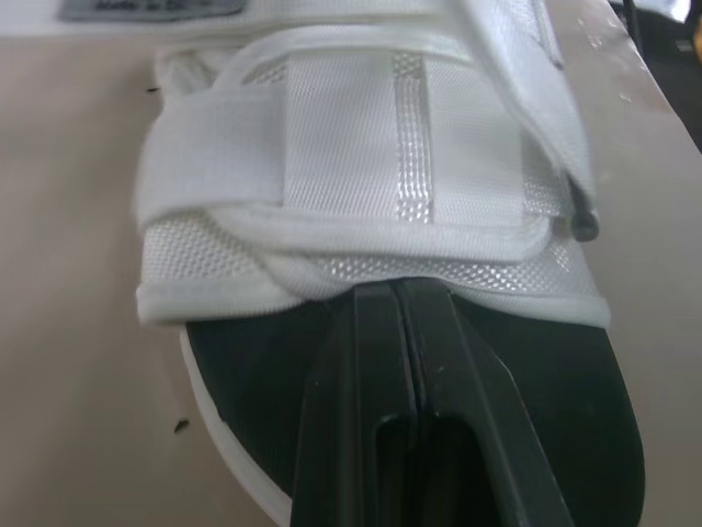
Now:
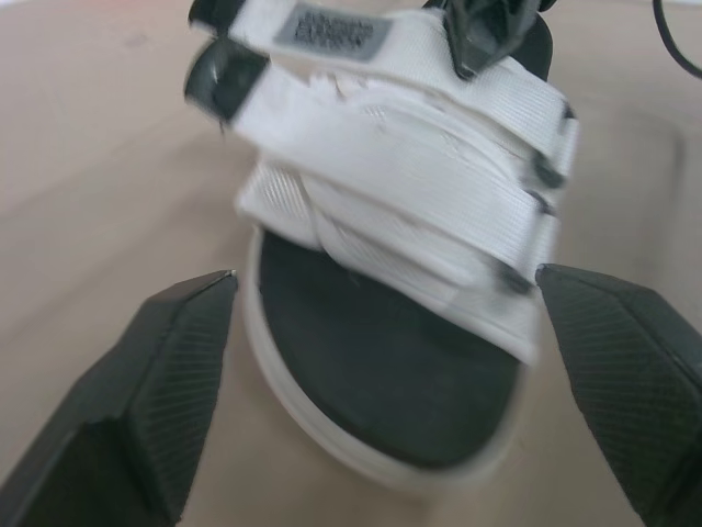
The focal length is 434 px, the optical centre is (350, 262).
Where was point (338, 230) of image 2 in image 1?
moved
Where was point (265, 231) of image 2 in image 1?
moved
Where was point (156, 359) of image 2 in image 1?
on the gripper
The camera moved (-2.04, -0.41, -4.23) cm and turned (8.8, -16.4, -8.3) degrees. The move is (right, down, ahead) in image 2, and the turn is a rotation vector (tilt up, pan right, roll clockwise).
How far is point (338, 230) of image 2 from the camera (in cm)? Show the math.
Same point in image 1: it moved, so can't triangulate
Depth ~ 13.9 cm
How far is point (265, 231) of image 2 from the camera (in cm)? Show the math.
Same point in image 1: it moved, so can't triangulate
Depth ~ 14.4 cm
